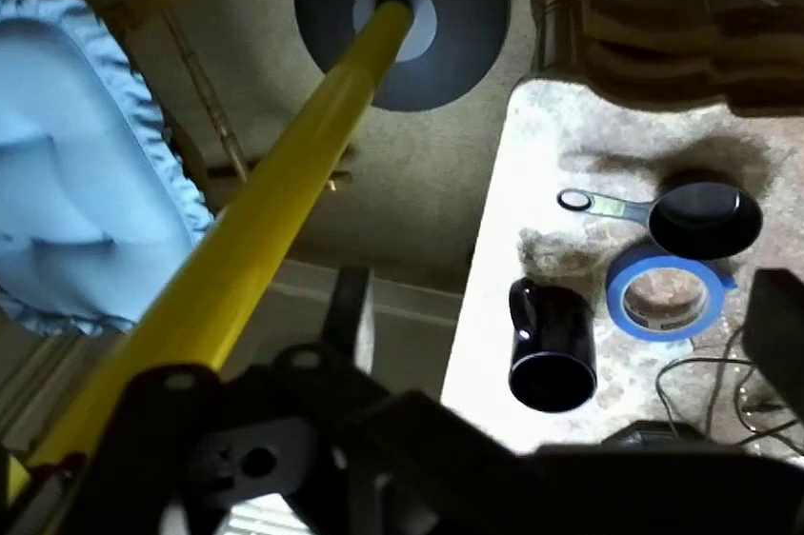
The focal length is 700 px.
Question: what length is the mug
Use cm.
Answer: 12.3

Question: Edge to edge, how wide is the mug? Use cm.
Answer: 7.6

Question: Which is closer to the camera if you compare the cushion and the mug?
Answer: mug

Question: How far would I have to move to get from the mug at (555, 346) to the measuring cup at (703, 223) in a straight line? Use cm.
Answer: 17.2

